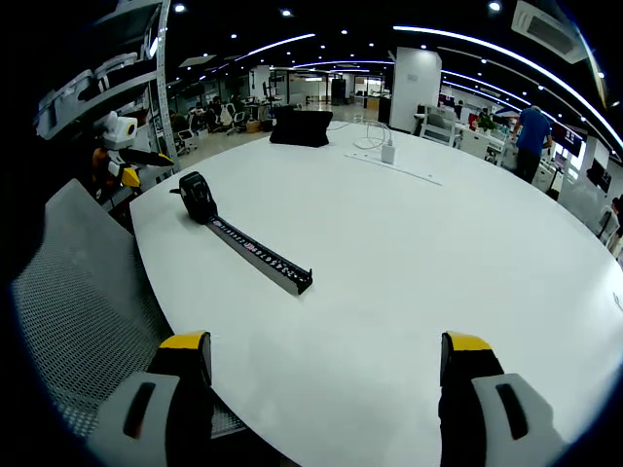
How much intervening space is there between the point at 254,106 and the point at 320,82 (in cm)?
240.7

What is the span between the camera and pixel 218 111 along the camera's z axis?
4081 mm

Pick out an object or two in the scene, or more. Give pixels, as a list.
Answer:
- grey mesh chair [79,293]

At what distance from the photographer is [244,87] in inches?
186.76

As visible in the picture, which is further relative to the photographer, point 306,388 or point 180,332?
point 180,332

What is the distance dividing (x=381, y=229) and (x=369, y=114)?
6185 mm

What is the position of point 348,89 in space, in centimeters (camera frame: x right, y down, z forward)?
(92.0, -469.0, 517.5)

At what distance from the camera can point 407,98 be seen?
4.234m

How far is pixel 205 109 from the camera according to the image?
415.9cm

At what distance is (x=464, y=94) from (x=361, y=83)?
10.490 ft

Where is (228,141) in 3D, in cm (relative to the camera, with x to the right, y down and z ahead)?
(-189.8, -203.1, 366.2)

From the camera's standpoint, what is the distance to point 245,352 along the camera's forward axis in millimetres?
174

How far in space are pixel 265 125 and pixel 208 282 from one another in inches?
191.68

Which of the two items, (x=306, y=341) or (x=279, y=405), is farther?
(x=306, y=341)

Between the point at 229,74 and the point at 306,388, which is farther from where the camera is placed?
the point at 229,74

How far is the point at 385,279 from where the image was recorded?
24.3 centimetres

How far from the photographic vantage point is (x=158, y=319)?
20.2 centimetres

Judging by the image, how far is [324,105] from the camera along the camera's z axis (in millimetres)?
5178
